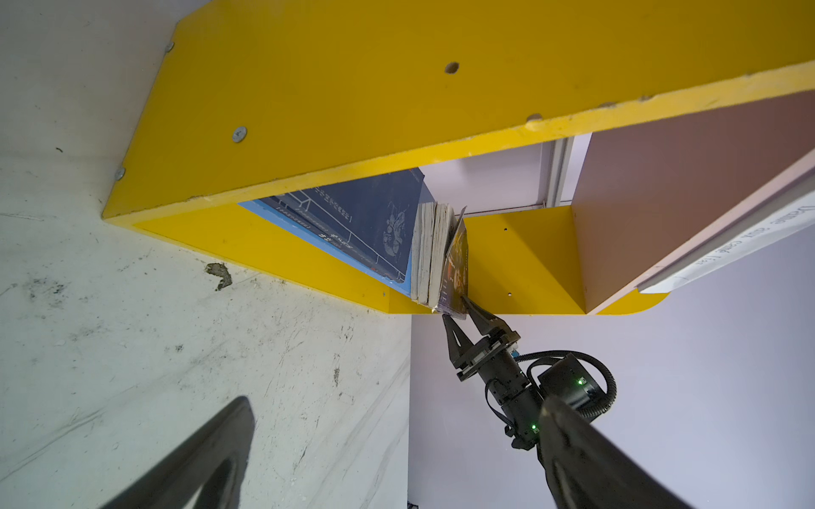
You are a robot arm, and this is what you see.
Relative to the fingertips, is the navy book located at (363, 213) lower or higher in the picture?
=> higher
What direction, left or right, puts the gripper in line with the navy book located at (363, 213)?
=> left
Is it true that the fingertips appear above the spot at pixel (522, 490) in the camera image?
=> yes
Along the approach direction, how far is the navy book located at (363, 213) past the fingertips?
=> 16.7cm
